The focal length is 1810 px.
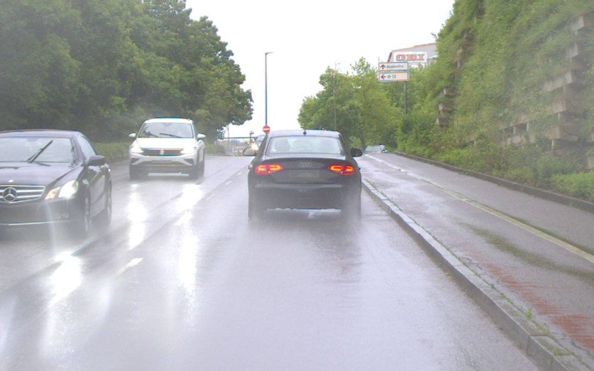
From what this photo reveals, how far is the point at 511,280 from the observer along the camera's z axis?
15749 millimetres

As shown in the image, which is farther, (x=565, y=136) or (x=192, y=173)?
(x=192, y=173)

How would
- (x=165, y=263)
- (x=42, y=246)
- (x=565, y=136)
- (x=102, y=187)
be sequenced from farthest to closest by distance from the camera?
(x=565, y=136) → (x=102, y=187) → (x=42, y=246) → (x=165, y=263)

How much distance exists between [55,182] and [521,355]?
41.9ft

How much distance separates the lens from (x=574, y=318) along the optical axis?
1266 cm

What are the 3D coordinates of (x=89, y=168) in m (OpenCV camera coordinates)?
(-2.76, -0.22, 24.14)

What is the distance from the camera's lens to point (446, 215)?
2574cm

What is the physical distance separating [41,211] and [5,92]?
73.0 ft

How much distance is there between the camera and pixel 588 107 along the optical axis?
126 ft

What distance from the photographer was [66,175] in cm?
2363

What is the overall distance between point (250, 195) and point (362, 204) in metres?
1.68

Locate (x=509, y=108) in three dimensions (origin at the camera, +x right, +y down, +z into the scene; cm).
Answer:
(577, -207, 4892)

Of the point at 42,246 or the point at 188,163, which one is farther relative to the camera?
the point at 188,163

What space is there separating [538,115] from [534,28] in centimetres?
313

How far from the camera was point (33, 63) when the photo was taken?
43461 millimetres

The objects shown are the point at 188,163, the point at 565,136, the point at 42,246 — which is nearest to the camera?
the point at 42,246

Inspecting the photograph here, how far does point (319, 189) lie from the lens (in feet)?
88.1

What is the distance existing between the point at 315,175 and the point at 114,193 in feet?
12.0

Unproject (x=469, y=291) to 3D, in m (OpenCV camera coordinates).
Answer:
(1.51, 0.92, 15.86)

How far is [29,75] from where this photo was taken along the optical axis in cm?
4353

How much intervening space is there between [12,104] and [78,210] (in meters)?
24.3

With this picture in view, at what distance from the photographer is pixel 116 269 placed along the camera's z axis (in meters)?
18.1

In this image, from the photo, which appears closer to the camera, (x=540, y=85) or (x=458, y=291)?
(x=458, y=291)
